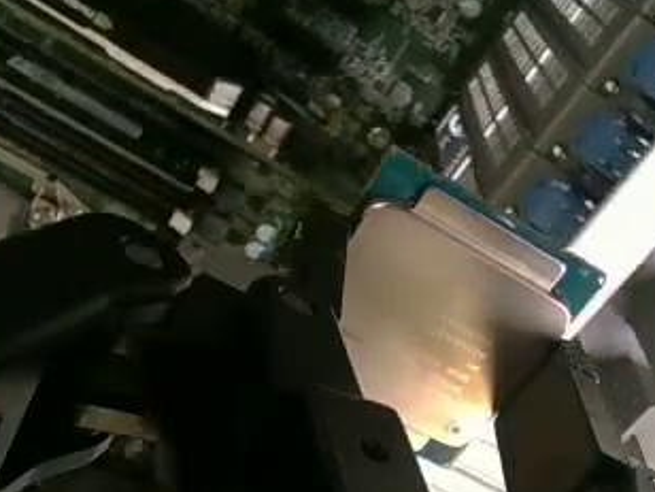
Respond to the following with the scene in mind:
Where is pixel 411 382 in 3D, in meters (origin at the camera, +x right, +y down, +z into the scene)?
(0.015, 0.025, 0.150)

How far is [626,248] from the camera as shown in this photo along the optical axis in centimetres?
18.1

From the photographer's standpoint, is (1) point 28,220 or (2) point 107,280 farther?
(1) point 28,220

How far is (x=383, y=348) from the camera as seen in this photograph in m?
0.148

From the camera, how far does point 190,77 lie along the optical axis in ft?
0.831

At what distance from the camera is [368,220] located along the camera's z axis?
13.8cm

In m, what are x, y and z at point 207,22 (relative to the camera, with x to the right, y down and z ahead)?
(-0.042, -0.078, 0.316)

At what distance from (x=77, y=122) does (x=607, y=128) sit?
0.671 feet

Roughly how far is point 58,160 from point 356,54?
12.1cm

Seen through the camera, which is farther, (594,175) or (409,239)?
(594,175)

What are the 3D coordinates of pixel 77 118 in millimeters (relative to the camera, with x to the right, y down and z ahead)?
(-91, -46, 329)

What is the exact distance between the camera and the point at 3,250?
10.0cm

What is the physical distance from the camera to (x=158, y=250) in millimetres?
114

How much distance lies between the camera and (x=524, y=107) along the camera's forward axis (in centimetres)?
23.8

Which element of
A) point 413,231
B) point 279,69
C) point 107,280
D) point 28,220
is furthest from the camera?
point 28,220

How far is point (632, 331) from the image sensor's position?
1.254 ft

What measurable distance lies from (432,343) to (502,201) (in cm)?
8.7

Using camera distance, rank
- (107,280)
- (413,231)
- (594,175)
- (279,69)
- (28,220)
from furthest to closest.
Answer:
(28,220) → (279,69) → (594,175) → (413,231) → (107,280)

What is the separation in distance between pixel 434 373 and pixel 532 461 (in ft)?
0.079

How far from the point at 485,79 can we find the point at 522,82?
3.8 cm

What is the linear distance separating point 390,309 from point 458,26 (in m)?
0.192

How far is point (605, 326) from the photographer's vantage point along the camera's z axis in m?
0.383
